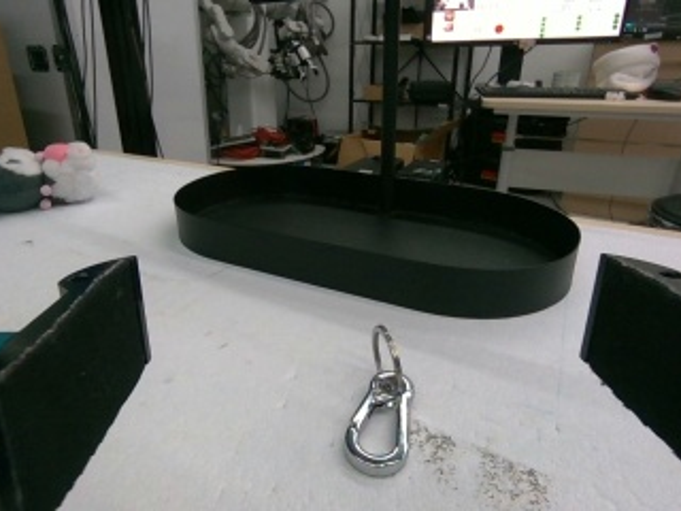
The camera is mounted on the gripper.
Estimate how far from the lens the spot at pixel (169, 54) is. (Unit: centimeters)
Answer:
~239.9 centimeters
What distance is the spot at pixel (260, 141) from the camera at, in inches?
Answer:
~121.8 inches
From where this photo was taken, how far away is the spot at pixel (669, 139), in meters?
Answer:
~1.779 meters
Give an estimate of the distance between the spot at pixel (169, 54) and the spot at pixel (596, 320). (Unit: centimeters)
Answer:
~272.5 centimeters
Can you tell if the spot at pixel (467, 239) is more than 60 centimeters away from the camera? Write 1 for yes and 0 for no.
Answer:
0
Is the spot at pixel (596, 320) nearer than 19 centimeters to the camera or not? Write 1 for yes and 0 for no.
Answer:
1
